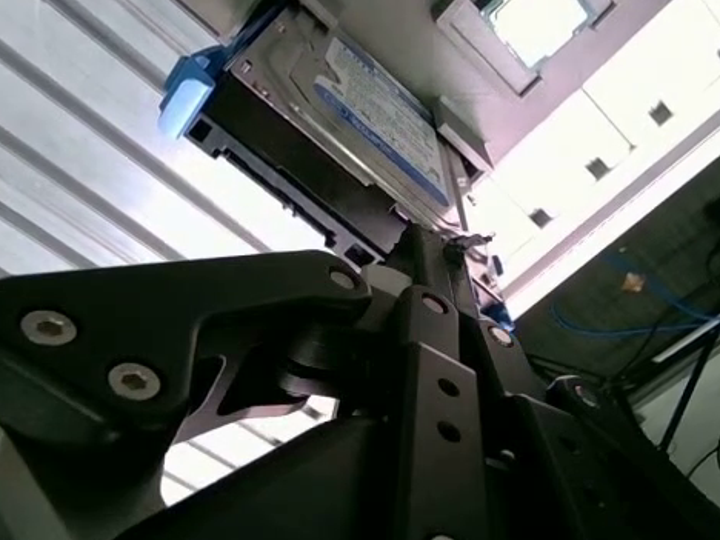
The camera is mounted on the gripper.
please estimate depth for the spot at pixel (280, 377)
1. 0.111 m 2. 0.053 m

1.

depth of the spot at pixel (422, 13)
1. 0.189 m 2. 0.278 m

2.

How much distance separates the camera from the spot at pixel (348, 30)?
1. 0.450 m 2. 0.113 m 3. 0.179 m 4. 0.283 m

4.

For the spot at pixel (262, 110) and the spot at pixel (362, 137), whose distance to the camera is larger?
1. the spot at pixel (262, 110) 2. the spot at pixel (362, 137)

2.

